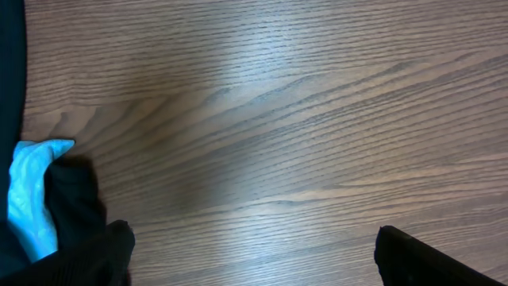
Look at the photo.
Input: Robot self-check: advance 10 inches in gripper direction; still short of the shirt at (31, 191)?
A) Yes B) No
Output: B
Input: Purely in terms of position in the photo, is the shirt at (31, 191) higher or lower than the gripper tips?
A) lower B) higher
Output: B
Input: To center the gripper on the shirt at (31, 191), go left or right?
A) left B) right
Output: A
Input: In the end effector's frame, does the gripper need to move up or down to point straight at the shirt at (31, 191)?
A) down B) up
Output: A
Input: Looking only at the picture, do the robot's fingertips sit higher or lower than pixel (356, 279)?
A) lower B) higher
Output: B
